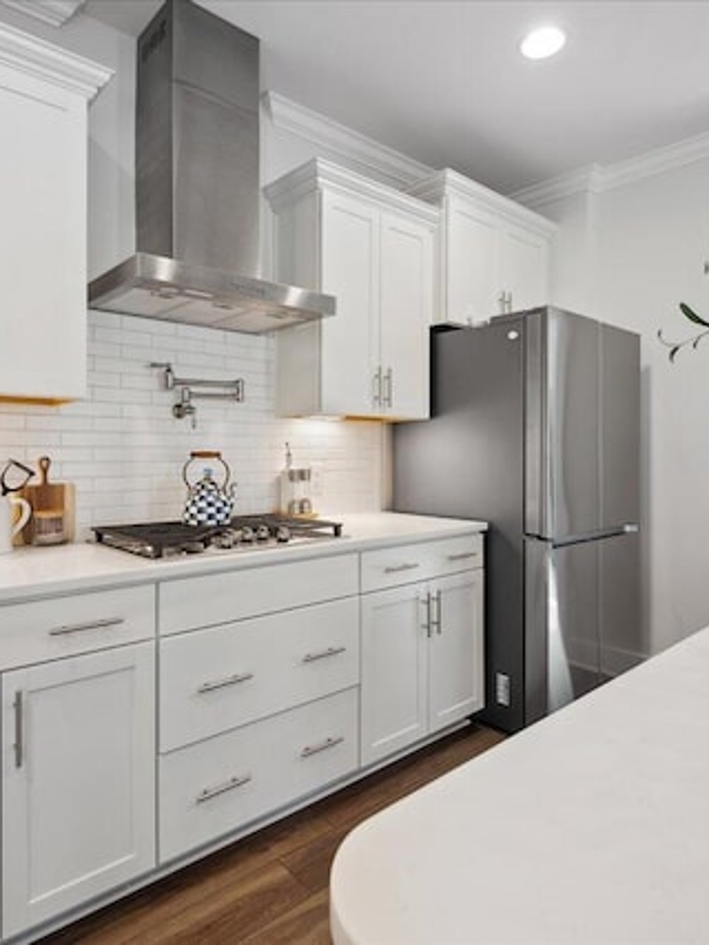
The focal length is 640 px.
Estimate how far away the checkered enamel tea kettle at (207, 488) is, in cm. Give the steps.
Opposite edges: (207, 450), (207, 527)
True size ~ 28.3 cm
Apparent size = 527 - 450 = 77 px
Depth = focal length * true size / apparent size = 640 * 28.3 / 77 = 235.2 cm
